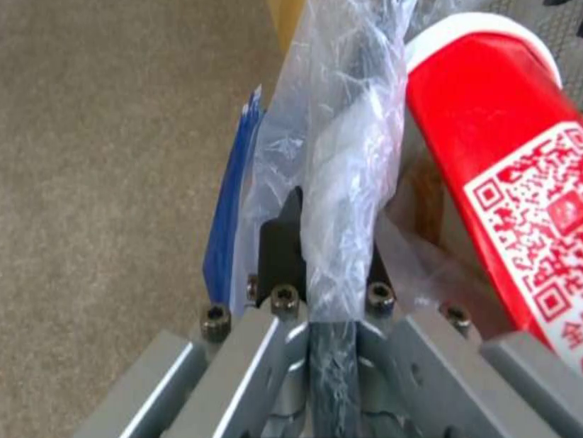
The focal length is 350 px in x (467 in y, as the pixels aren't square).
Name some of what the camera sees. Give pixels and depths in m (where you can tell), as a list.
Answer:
- blue bin wall (227, 206)
- liner (342, 172): 0.106 m

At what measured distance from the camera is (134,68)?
0.494 meters

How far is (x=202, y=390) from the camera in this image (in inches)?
2.85

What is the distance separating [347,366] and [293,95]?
0.091m

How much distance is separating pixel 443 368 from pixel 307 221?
0.050 m

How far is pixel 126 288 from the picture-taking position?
0.395 metres

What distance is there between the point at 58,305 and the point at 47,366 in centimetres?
5.0

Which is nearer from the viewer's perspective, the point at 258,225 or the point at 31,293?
the point at 258,225

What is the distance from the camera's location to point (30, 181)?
415 mm

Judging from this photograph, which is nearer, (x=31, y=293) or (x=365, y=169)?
(x=365, y=169)

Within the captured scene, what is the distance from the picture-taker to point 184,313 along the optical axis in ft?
1.302

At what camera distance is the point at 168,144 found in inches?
18.23

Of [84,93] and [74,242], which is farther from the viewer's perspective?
[84,93]

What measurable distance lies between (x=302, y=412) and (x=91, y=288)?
367mm

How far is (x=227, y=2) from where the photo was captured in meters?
0.564

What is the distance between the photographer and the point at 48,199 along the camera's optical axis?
412mm

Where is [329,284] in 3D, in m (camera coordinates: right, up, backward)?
(0.011, -0.014, -0.102)

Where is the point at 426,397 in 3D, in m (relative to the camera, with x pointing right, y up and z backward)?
(0.032, -0.032, -0.084)
